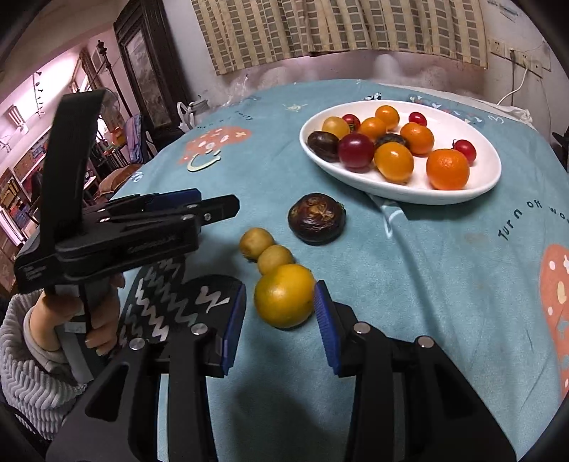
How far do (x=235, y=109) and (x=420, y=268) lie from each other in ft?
1.87

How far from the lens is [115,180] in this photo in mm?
1441

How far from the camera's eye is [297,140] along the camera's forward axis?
29.8 centimetres

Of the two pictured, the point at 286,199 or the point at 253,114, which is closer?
the point at 286,199

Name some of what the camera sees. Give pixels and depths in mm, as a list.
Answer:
- plate (398, 187): 145 mm

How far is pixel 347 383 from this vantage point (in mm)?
98

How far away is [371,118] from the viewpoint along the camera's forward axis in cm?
22.8

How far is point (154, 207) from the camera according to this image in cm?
17.7

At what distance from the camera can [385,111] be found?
247 mm

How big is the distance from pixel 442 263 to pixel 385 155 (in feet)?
0.36

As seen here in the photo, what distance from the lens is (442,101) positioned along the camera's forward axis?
33.4 centimetres

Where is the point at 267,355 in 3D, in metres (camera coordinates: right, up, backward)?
(-0.008, -0.078, -0.122)

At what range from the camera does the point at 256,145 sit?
315 mm

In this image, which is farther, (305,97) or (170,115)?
(170,115)

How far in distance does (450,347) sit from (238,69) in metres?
1.34

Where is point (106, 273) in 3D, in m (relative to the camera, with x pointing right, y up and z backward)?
(-0.088, -0.021, -0.082)

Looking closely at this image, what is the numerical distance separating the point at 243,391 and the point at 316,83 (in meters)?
0.71

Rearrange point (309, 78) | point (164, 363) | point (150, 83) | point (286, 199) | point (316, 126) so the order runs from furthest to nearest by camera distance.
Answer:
point (150, 83), point (309, 78), point (316, 126), point (286, 199), point (164, 363)
